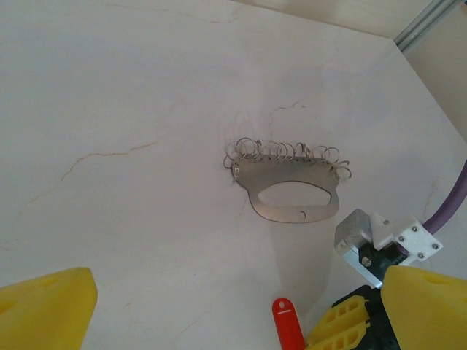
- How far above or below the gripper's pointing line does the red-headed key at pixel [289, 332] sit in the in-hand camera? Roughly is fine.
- down 0.16 m
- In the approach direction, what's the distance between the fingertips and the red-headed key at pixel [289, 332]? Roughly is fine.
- approx. 0.09 m
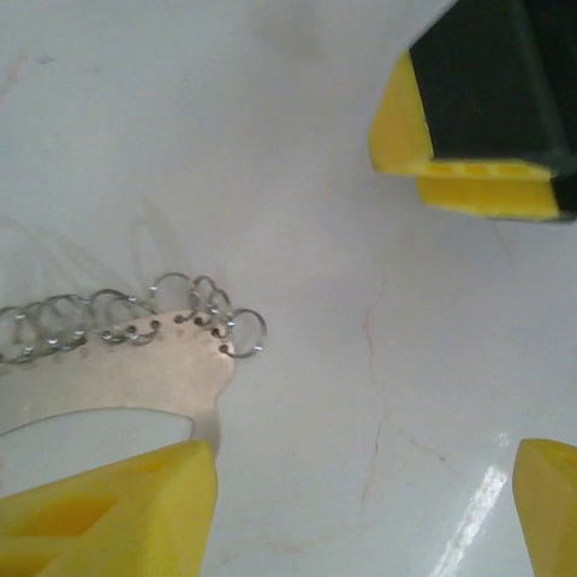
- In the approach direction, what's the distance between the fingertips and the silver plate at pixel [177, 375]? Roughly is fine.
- approx. 0.10 m
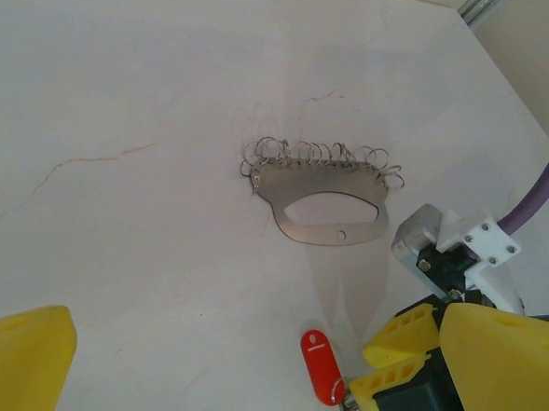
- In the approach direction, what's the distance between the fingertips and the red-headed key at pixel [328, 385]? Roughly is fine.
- approx. 0.09 m
